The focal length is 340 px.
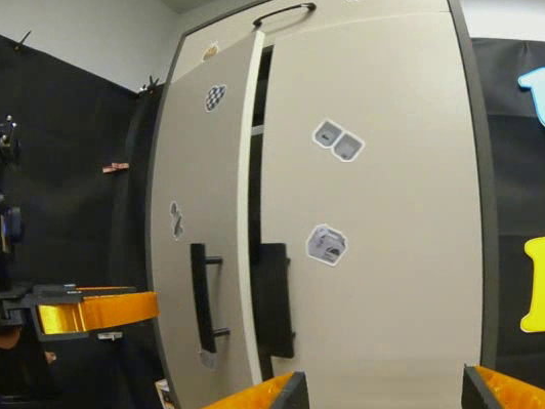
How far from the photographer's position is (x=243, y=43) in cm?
39.5

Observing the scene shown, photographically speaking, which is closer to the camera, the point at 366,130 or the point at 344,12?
the point at 366,130

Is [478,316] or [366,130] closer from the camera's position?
[478,316]

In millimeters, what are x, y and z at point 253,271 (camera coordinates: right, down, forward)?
(-23, 82, 356)

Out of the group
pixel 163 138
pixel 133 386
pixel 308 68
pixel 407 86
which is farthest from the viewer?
pixel 133 386

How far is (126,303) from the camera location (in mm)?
457

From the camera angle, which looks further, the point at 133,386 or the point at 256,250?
the point at 133,386

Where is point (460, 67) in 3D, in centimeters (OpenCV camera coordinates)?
(20.1, -19.0, 30.2)

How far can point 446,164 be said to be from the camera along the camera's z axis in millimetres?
299

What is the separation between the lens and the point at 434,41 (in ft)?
1.059

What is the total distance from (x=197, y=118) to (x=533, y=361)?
1.055 metres

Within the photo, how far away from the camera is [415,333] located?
29.2 centimetres

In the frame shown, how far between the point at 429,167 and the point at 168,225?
37.1cm

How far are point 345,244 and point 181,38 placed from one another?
0.635m

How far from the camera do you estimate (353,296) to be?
331 millimetres

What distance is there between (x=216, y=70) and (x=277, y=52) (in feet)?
0.311

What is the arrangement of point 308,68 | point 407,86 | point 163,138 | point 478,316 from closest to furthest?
point 478,316 → point 407,86 → point 308,68 → point 163,138

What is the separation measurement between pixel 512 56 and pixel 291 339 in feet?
3.606

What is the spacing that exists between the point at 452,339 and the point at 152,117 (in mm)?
1380

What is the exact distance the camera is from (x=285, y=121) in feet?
1.343

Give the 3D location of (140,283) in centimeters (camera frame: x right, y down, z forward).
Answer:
(-56.2, 33.8, 123.0)

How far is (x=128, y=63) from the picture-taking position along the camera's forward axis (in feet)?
5.081

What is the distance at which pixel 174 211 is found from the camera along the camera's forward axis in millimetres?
463
